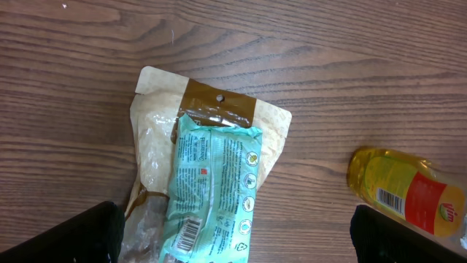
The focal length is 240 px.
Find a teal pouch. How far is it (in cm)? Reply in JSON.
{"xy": [208, 223], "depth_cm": 19.9}
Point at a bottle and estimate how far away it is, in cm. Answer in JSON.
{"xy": [395, 180], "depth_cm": 21.5}
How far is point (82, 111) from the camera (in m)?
0.216
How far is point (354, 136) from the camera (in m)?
0.268
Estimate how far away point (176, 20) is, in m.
0.219
